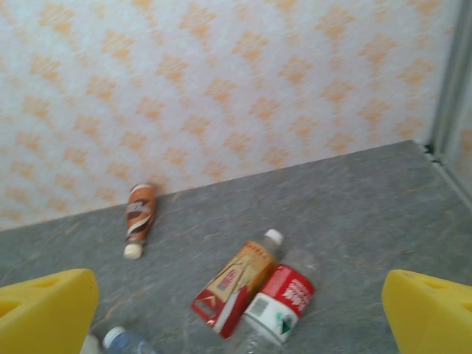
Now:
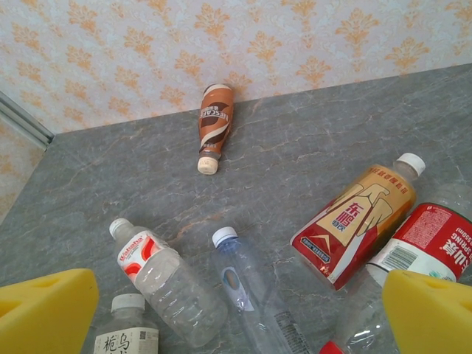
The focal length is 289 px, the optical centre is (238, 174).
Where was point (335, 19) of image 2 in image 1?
[221, 138]
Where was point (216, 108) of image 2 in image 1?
[140, 203]
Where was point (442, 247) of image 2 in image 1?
[283, 294]
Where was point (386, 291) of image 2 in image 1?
on the gripper
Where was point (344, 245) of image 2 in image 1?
[224, 302]
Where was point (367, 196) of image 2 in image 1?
[240, 263]
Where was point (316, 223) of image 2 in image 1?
[207, 288]
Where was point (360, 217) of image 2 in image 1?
[235, 279]
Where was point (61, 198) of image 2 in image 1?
out of view
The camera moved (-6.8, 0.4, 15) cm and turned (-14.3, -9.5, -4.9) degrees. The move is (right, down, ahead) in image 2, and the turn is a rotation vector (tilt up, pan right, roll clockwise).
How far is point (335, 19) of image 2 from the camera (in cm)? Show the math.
Same point in image 1: (221, 138)
Lens distortion: small
Without the rotation = (221, 138) rotated by (14.3, 9.5, 4.9) degrees = (276, 61)
Parallax in x = 276 - 335 = -59 px
Pixels from centre = 276 - 238 = 38 px
Depth = (focal length · move right - pixels from centre · move ahead) / parallax = (289 · (-6.8) - 38 · 15) / (-59) = (-1965.2 - 570) / (-59) = -2535.2 / (-59) = 43.0 cm
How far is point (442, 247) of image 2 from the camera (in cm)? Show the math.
Same point in image 1: (283, 294)
Lens distortion: small
Without the rotation = (283, 294) rotated by (14.3, 9.5, 4.9) degrees = (322, 224)
Parallax in x = 322 - 442 = -120 px
Pixels from centre = 322 - 238 = 84 px
Depth = (focal length · move right - pixels from centre · move ahead) / parallax = (289 · (-6.8) - 84 · 15) / (-120) = (-1965.2 - 1260) / (-120) = -3225.2 / (-120) = 26.9 cm
